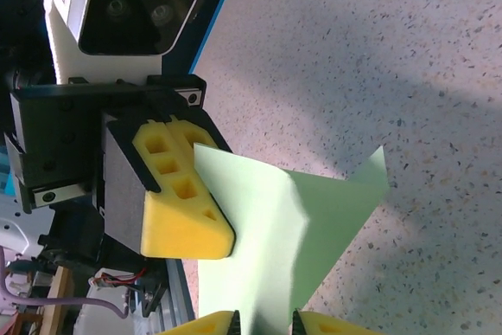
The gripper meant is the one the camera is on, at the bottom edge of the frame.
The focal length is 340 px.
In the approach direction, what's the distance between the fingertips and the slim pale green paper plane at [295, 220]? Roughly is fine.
around 3 cm
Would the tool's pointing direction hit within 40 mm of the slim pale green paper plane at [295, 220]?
yes
